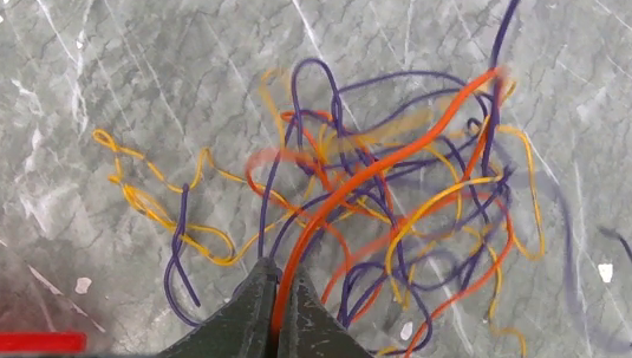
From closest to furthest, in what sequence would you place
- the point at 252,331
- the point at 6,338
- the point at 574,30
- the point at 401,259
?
the point at 252,331
the point at 6,338
the point at 401,259
the point at 574,30

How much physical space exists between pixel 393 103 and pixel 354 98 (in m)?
0.019

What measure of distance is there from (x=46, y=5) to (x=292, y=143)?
12.5cm

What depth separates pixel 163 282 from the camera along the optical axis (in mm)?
215

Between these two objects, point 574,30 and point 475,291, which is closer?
point 475,291

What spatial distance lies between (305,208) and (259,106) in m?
0.051

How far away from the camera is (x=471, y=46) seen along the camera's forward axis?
25.9 cm

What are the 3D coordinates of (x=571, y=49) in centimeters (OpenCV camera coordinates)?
(13.1, -6.7, 26.8)

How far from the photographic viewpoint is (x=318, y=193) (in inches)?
9.16

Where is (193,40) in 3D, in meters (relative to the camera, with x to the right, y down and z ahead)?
(-0.056, -0.063, 0.236)

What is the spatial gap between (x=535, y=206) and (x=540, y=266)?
0.096 ft

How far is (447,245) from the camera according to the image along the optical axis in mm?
239

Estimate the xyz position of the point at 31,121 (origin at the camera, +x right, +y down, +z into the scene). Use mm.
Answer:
(-122, -25, 218)

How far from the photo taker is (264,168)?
0.231 metres

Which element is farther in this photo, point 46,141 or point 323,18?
point 323,18

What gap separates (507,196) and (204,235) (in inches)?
5.69

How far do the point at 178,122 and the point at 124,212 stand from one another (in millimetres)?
46

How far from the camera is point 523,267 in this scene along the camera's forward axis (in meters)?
0.243

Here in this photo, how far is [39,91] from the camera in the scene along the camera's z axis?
0.221 meters

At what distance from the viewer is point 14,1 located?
22.6 cm

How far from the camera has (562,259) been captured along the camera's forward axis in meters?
0.247

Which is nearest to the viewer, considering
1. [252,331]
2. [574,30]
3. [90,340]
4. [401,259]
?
[252,331]

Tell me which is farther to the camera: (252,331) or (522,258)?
(522,258)
